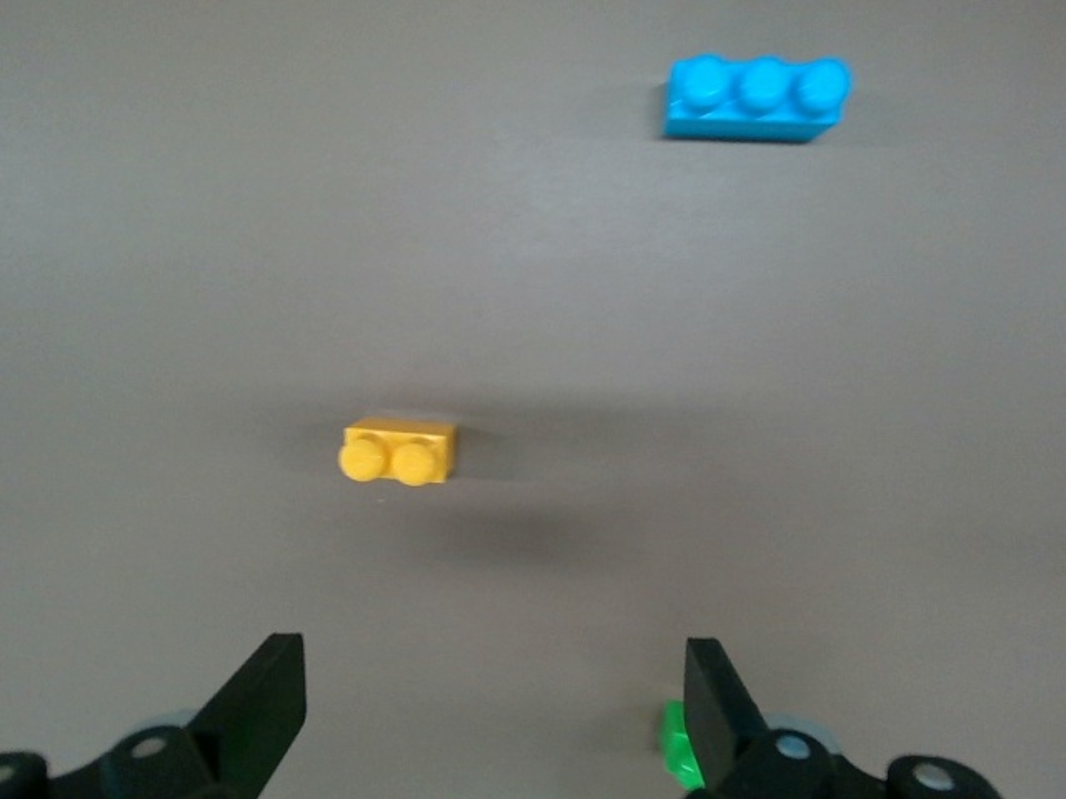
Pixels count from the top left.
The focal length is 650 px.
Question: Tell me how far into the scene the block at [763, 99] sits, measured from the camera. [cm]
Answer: About 34 centimetres

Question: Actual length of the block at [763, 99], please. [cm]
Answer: About 10 centimetres

